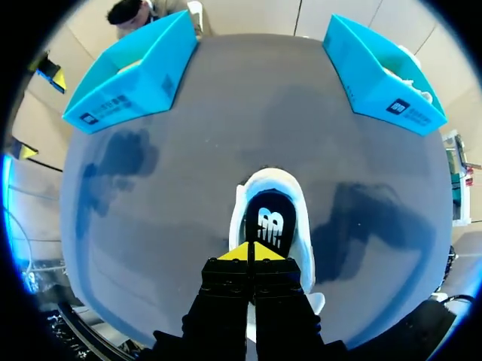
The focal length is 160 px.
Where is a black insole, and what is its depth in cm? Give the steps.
Location: (269, 223)
Edges: (247, 208), (294, 230)
Span in the image = √((294 − 247)² + (230 − 208)²) = 52 px
Actual span ≈ 5.9 cm
Depth = focal length × actual span / span in the image = 160 × 5.9 / 52 = 18.2 cm
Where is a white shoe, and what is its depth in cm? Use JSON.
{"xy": [273, 187], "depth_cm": 15.0}
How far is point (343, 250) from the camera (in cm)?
23.6
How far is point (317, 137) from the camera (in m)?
0.27
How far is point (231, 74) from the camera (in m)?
0.30
